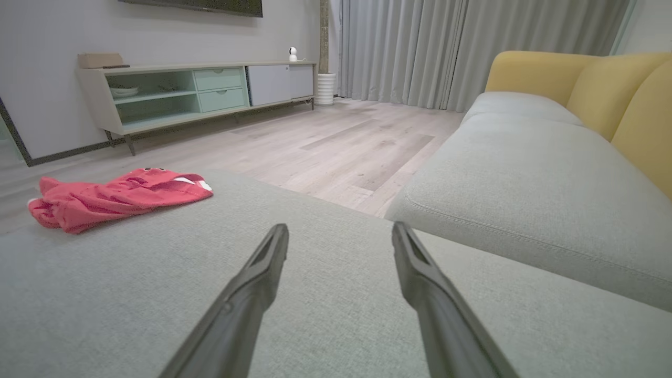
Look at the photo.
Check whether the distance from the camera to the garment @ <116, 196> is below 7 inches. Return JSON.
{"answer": false}

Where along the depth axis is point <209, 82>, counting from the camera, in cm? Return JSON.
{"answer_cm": 188}

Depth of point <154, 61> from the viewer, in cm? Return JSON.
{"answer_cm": 183}

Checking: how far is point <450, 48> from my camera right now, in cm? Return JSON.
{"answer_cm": 295}

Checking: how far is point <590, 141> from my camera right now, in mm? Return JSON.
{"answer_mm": 839}

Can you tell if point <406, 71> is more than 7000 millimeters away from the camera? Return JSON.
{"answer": false}

